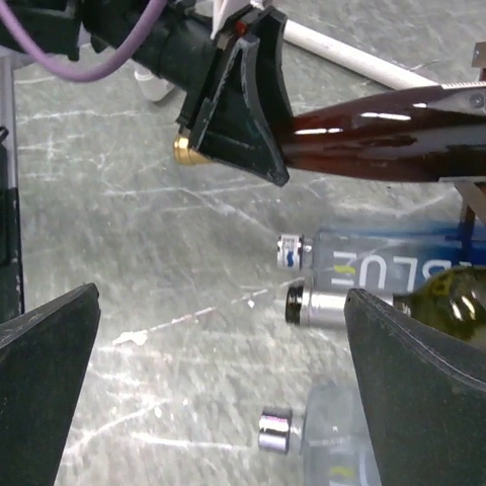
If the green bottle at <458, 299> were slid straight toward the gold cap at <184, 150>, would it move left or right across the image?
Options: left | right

left

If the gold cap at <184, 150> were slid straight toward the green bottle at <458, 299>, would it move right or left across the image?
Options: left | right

right

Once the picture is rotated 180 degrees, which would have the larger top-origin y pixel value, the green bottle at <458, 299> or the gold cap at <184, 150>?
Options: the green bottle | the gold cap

the gold cap

